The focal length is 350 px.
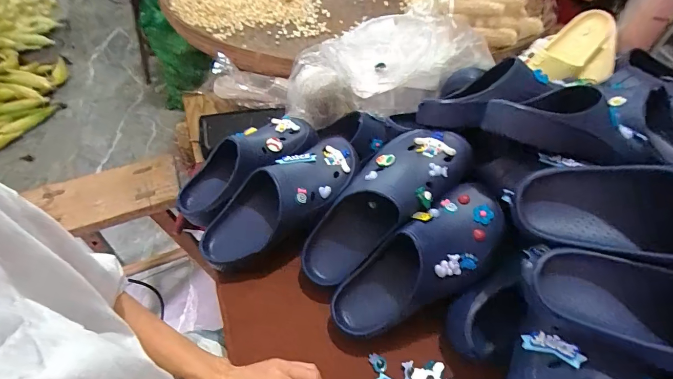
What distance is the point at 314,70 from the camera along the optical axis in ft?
2.212

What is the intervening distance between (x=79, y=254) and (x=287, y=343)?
0.936 ft

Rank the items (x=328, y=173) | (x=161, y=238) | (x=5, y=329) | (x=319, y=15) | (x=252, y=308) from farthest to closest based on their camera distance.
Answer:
(x=161, y=238)
(x=319, y=15)
(x=328, y=173)
(x=252, y=308)
(x=5, y=329)

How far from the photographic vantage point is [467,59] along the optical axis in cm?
66.8

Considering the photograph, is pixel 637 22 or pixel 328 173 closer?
pixel 328 173

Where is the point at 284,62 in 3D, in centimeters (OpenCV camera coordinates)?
(-11.4, -27.9, 75.8)

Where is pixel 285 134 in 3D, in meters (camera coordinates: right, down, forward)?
(-0.091, -0.098, 0.618)

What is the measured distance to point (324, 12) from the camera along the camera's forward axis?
114.2 cm

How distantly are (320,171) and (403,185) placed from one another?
0.156 metres

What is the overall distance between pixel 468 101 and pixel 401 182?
16.7 cm

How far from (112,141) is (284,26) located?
4.481 ft

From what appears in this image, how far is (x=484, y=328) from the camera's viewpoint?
18.25 inches

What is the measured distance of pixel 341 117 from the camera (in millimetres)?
724

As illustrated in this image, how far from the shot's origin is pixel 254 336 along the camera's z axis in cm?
49.3

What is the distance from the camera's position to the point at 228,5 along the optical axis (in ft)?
3.669

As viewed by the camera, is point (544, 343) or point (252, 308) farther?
point (252, 308)

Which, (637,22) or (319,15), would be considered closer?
(637,22)

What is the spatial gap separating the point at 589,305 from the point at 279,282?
39.3 cm

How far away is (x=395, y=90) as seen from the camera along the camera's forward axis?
0.670 metres

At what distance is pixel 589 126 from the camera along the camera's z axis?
429 millimetres

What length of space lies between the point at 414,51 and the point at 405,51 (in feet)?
0.054

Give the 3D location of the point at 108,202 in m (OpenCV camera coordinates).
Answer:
(-0.560, 0.032, 0.848)

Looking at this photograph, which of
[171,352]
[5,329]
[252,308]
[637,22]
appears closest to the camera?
[5,329]
